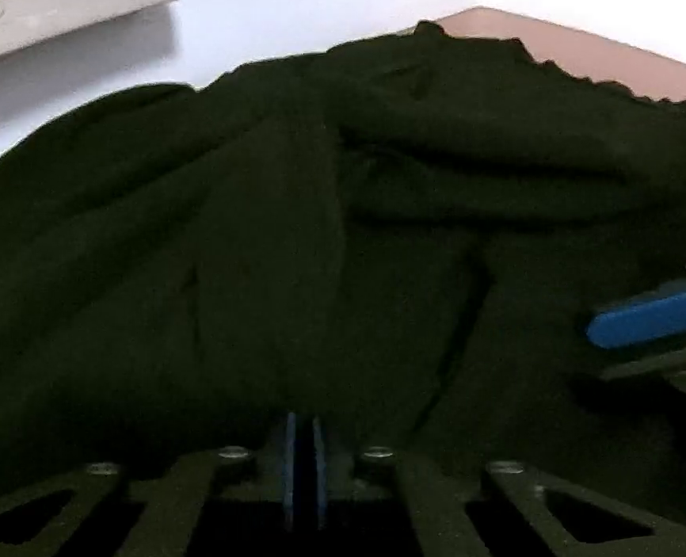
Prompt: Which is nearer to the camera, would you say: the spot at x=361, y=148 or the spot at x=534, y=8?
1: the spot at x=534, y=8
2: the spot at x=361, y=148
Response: 2

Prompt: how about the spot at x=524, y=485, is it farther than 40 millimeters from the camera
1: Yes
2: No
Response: 1

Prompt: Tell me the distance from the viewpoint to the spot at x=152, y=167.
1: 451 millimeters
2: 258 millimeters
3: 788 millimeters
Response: 2

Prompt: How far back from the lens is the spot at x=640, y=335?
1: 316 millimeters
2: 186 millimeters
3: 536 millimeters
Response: 2

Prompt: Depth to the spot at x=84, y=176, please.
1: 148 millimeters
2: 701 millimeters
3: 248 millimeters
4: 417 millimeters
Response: 3

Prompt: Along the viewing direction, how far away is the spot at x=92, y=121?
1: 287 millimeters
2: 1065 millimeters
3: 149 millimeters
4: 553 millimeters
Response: 1

